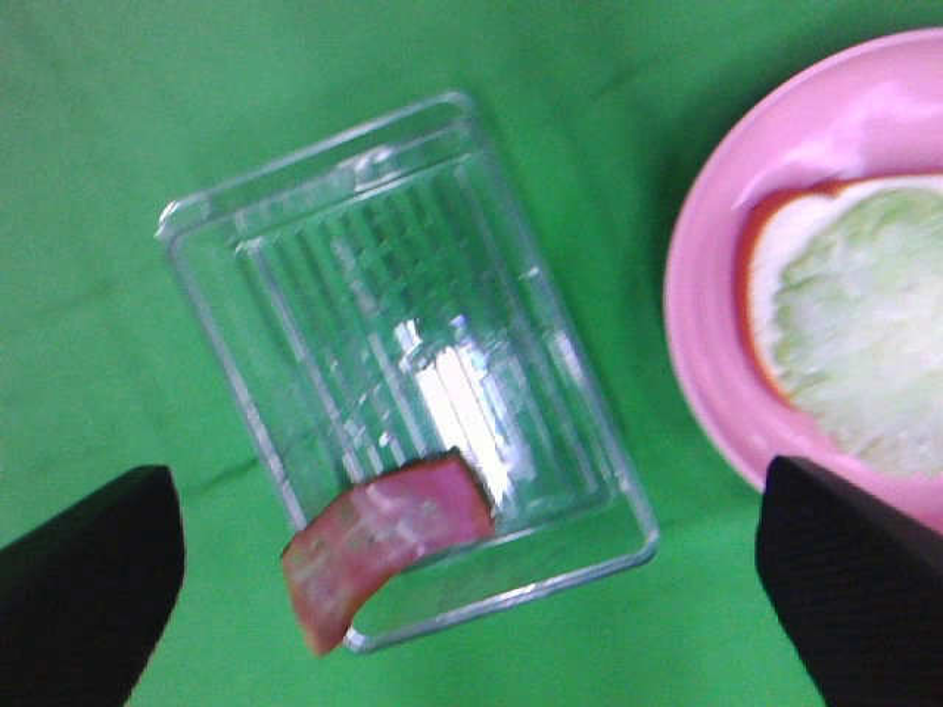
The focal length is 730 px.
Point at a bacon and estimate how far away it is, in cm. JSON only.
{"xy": [386, 538], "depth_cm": 32.9}
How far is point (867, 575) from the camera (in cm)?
9.4
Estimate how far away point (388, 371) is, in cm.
33.0
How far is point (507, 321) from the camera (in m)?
0.32
